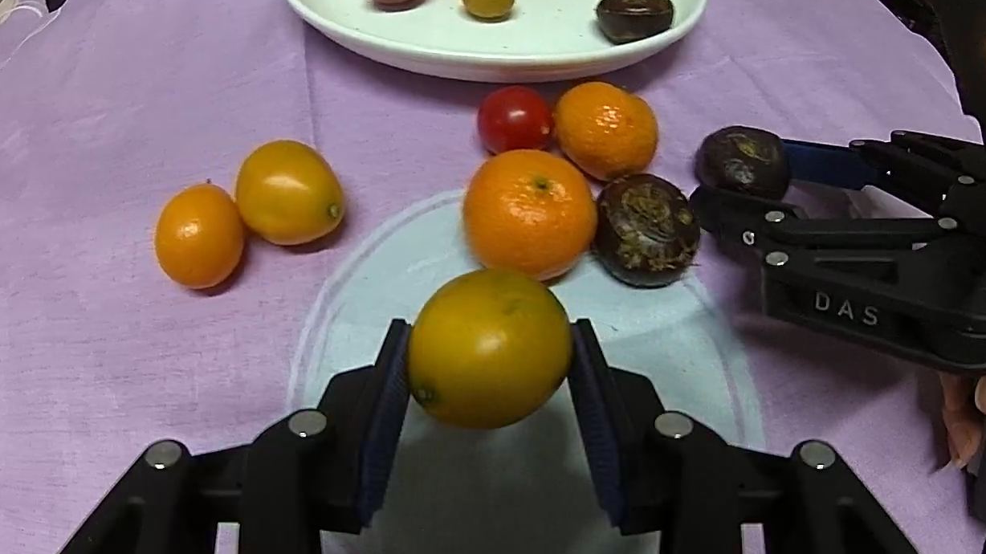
Given the red tomato located at (512, 117) and the yellow fruit located at (490, 346), the farther one from the lens is the red tomato.
A gripper closing on the yellow fruit located at (490, 346) needs an opening of about 0.04 metres.
